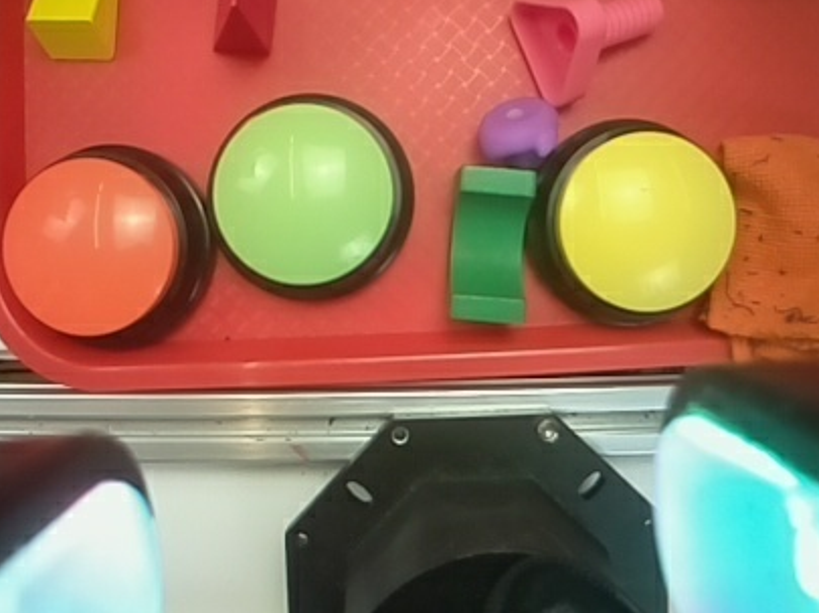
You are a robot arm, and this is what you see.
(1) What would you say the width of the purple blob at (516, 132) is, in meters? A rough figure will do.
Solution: It's about 0.03 m across.
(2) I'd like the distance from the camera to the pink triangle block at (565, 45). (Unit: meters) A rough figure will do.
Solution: Roughly 0.27 m.
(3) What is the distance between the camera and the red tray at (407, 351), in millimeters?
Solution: I'd estimate 285 mm.
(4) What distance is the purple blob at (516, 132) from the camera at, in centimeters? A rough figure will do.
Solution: It's 27 cm away.
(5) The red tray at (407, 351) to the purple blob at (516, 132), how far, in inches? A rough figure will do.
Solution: I'd say 4 in.
